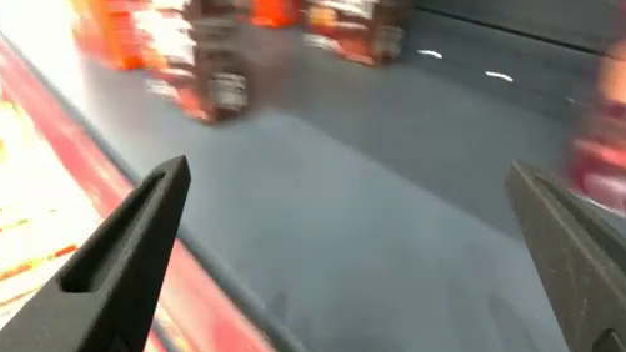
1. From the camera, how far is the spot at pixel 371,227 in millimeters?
235 mm
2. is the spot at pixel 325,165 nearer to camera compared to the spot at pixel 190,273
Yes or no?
no
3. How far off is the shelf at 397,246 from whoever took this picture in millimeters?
224 mm
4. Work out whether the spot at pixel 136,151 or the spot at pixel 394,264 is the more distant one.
the spot at pixel 136,151
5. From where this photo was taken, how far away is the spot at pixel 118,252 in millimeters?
87 mm
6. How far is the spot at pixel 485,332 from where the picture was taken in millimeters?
182 mm
